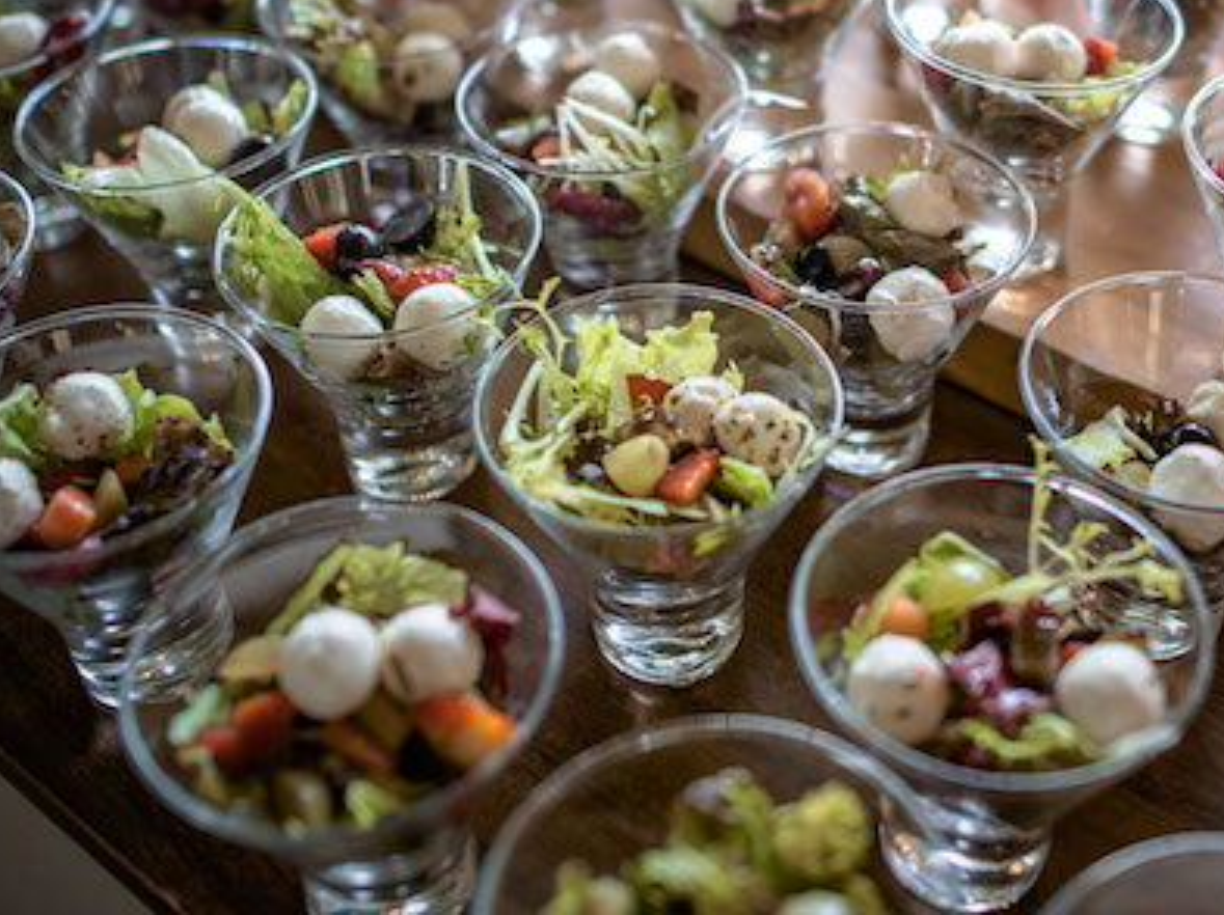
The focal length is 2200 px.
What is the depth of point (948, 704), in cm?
48.5
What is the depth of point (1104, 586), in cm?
52.7
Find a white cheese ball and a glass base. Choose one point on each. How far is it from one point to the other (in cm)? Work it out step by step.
White cheese ball: at (331, 661), depth ≈ 47.1 cm
Glass base: at (668, 627), depth ≈ 54.2 cm
Difference across the image ≈ 6.8 cm
Depth difference = 54.2 − 47.1 = 7.1 cm
Distance = √(difference across the image² + depth difference²) = √(6.8² + 7.1²) = 9.8 cm
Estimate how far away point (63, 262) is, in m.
0.682
